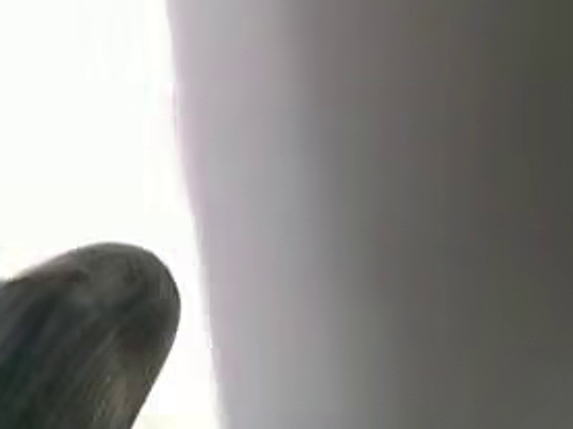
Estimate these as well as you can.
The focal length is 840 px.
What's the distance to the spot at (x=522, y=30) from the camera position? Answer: 0.050 meters
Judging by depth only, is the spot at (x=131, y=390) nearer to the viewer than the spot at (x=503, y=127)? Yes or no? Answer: no
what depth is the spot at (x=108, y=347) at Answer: 0.077 meters
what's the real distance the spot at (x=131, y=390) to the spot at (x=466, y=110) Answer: 0.047 meters
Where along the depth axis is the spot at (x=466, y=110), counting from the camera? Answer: 0.053 meters
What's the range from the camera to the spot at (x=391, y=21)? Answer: 0.051 meters
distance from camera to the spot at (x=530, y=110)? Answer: 0.052 meters
